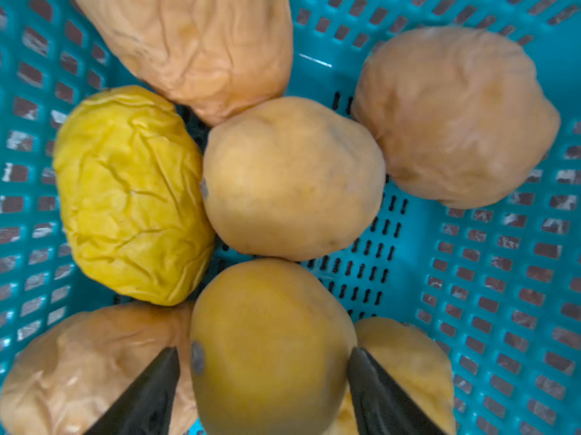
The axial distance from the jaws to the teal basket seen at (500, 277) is 3.8 cm.
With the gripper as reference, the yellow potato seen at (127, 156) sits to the left.
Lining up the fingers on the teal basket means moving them 12.2 cm right and 0.7 cm up.
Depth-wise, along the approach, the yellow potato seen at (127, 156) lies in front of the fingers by 2.2 cm.
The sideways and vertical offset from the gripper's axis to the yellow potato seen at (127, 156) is 4.7 cm left and 6.8 cm up.
